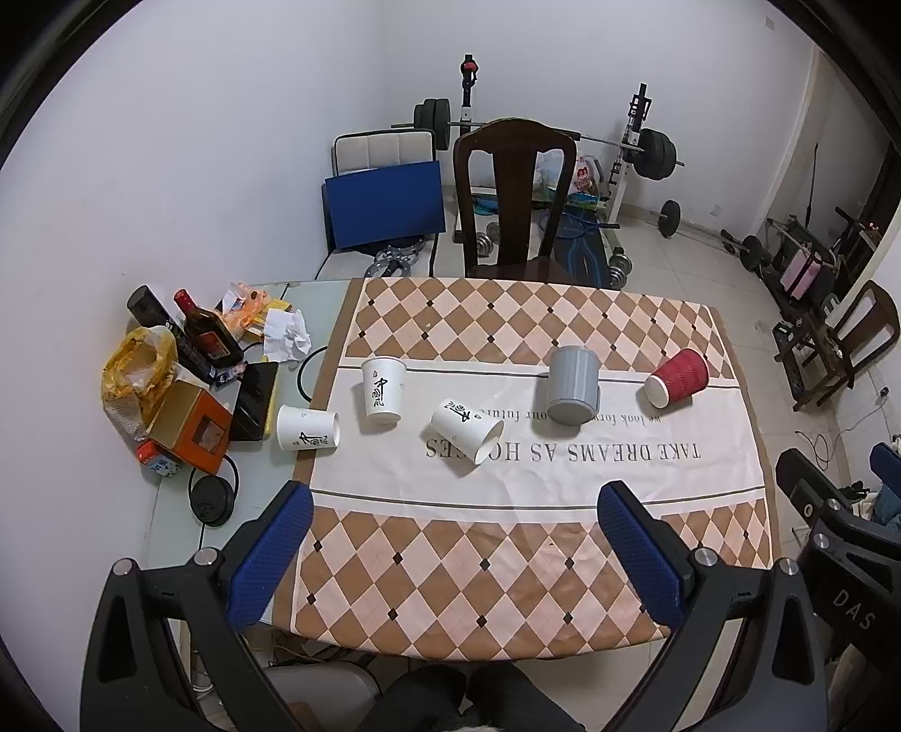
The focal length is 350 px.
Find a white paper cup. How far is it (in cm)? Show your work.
Location: (383, 392)
Opposite edges: (363, 387), (402, 392)
Size in pixels = √((402 − 363)² + (392 − 387)²) = 39 px
Real size ≈ 6.3 cm
Depth = focal length × real size / size in pixels = 350 × 6.3 / 39 = 56.5 cm
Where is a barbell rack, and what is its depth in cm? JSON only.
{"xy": [637, 152], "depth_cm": 154.1}
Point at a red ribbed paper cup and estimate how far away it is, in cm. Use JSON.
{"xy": [676, 378], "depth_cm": 51.7}
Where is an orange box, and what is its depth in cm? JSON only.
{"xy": [192, 431], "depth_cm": 43.1}
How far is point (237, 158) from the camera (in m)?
0.590
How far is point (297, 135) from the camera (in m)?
0.827
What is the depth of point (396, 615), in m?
0.394
